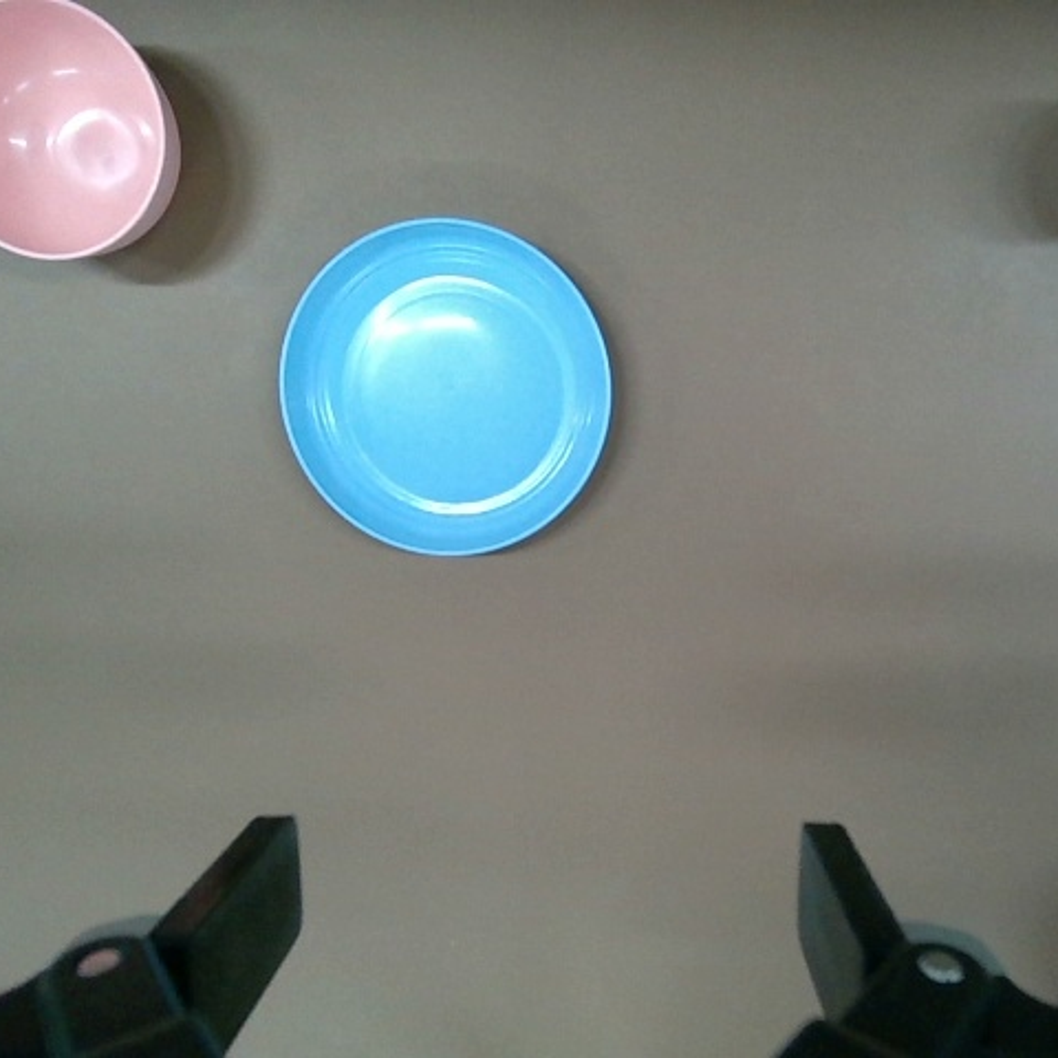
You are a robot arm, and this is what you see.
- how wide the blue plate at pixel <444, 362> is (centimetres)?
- Around 19.8 centimetres, I'd say.
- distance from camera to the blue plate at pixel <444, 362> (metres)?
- Estimated at 0.524 metres.
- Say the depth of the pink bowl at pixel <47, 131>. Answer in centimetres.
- It's 49.6 centimetres away.
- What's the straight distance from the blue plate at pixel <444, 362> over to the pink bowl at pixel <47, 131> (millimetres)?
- About 265 millimetres apart.
